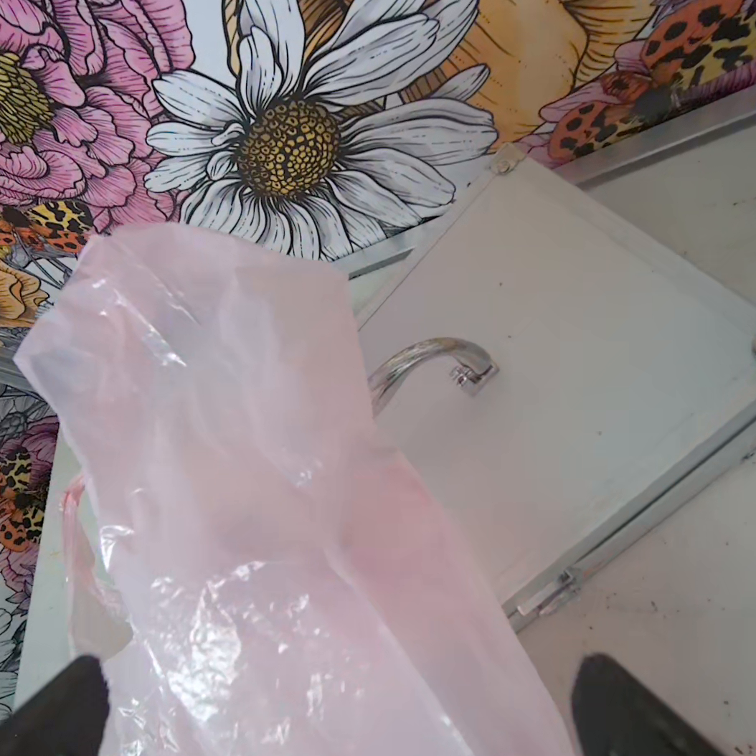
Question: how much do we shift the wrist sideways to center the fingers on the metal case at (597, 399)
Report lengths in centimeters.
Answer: right: 10.1 centimeters

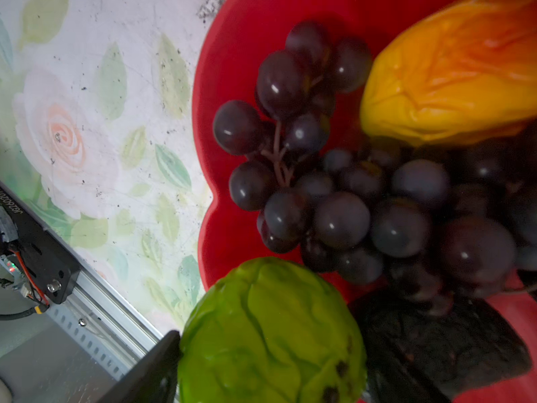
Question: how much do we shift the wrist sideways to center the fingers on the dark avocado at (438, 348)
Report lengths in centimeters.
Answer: right: 6.4 centimeters

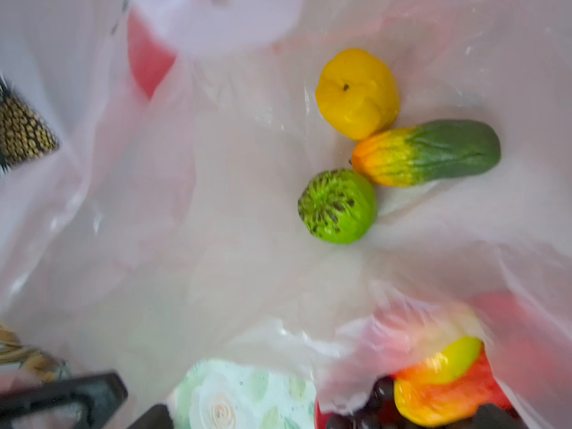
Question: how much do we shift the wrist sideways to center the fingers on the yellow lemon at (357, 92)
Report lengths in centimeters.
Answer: right: 2.8 centimeters

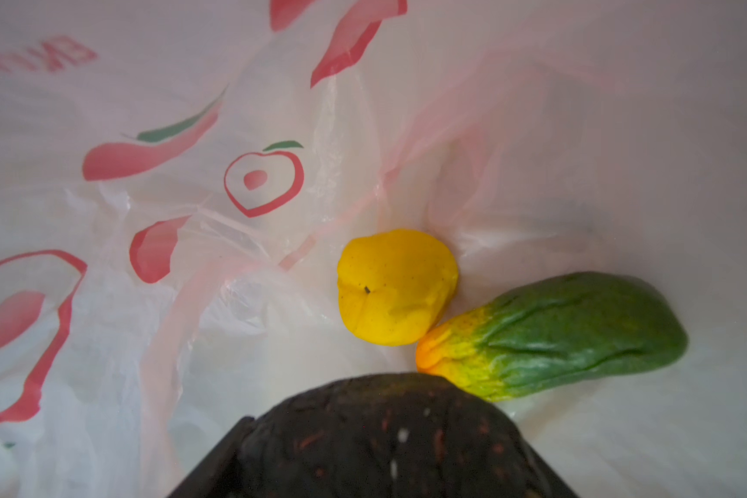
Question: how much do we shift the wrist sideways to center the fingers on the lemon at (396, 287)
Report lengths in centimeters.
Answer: right: 1.3 centimeters

